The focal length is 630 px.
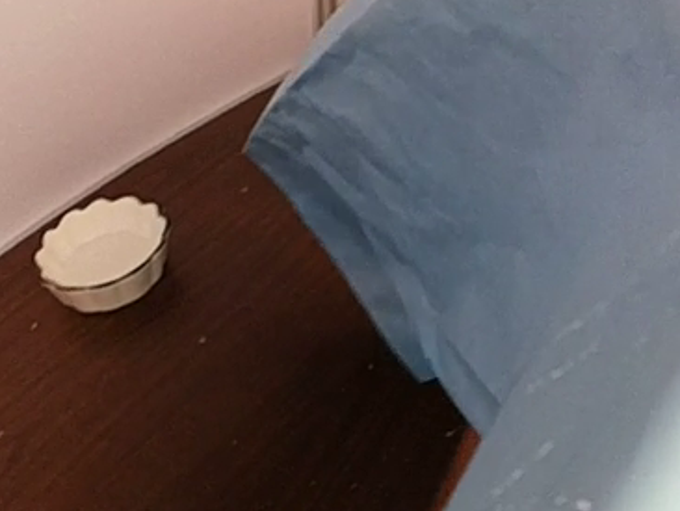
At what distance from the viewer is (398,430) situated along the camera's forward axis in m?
0.467

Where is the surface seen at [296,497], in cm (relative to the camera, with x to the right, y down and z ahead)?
(-3.4, 17.2, 42.7)

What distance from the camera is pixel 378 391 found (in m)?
0.495

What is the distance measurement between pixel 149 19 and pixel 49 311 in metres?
0.381

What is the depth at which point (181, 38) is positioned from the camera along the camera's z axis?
0.782m

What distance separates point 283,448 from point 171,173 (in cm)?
40.9

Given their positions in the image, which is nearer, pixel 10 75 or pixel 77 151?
pixel 10 75

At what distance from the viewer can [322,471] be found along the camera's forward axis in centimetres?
44.2

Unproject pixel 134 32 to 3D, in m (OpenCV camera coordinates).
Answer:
(-0.259, -0.275, 0.721)

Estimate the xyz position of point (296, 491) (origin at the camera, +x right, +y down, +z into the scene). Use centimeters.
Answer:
(-3.4, 16.9, 43.0)

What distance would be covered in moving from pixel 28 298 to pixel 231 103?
42.5 centimetres

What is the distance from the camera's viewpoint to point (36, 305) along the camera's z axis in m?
0.584

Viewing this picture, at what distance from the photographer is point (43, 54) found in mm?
633

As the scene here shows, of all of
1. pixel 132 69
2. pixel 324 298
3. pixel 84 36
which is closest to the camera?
pixel 324 298

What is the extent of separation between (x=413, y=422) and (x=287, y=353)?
12.6 cm

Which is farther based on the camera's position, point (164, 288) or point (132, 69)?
point (132, 69)

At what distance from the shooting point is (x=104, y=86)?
71.8cm

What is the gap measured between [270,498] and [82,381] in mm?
205

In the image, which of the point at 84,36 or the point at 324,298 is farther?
the point at 84,36

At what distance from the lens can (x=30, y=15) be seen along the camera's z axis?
0.600 metres

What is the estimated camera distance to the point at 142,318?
1.855 ft

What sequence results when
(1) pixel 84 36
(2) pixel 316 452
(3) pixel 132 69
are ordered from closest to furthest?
(2) pixel 316 452 < (1) pixel 84 36 < (3) pixel 132 69

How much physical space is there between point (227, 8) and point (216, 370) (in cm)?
53.9
